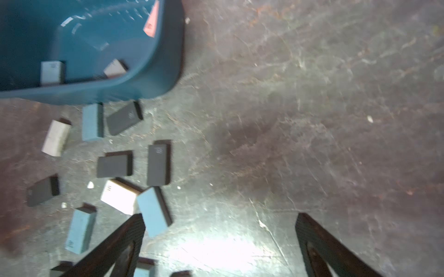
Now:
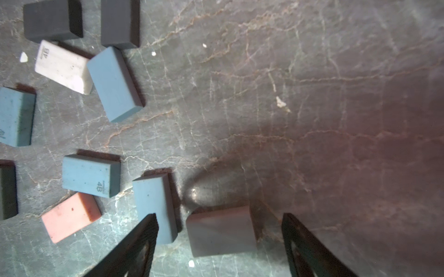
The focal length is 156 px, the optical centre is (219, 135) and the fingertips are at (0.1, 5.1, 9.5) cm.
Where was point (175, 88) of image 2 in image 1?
[193, 211]
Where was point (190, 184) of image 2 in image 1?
out of view
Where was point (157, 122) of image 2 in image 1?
[181, 235]
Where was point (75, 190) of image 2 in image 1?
out of view
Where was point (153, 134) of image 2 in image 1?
[178, 244]
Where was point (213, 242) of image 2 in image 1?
out of view
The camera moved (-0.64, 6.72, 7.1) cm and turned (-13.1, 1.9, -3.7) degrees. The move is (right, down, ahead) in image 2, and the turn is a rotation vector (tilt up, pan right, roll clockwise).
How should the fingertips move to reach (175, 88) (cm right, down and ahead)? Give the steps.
In image 1: (193, 211)
Lens distortion: small, but non-square pixels can throw off triangulation
Depth by eye ~ 11.3 cm
Right of the camera ~ -3.2 cm
Down from the camera ~ -3.2 cm
Offset = (right, down, depth) - fingertips = (-3.2, -3.2, 11.3) - (0.1, 5.1, 9.5) = (-3.3, -8.3, 1.8) cm
Between the fingers? no
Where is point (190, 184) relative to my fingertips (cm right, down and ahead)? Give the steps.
In image 1: out of view, so can't triangulate
Depth by eye ~ 11.4 cm
Right of the camera ~ -2.1 cm
Down from the camera ~ 3.3 cm
Offset = (right, down, depth) - fingertips = (-2.1, 3.3, 11.4) - (0.1, 5.1, 9.5) = (-2.2, -1.8, 1.9) cm
Between the fingers? no
